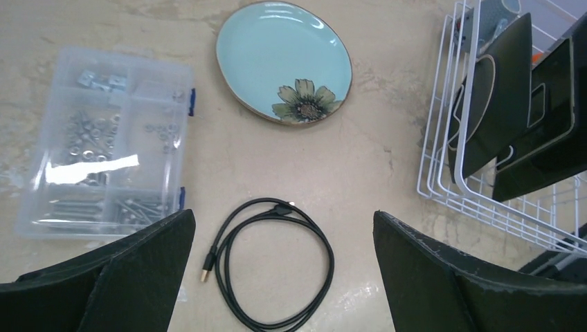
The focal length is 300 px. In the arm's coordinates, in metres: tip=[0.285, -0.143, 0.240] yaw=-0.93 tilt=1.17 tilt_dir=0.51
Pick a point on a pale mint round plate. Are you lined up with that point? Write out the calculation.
Pale mint round plate: at (282, 54)
Spot straight below the gripper: (233, 244)
Gap right in the image: about 0.051 m
Gap up in the image: about 0.271 m
Image right, in the arm's axes = (cos(yaw), sin(yaw)) = (cos(-0.93), sin(-0.93)) = (0.598, -0.802)
Image up, in the arm's axes = (-sin(yaw), cos(yaw)) = (0.802, 0.598)
Move = gap right * image right + gap up * image up = 0.051 * (0.598, -0.802) + 0.271 * (0.802, 0.598) = (0.248, 0.121) m
Target = tip + move = (0.285, -0.143) + (0.248, 0.121) = (0.533, -0.022) m
Length of the move = sqrt(0.248^2 + 0.121^2) = 0.276 m
Lined up (within 0.02 m)? 0.276 >= 0.02, so no
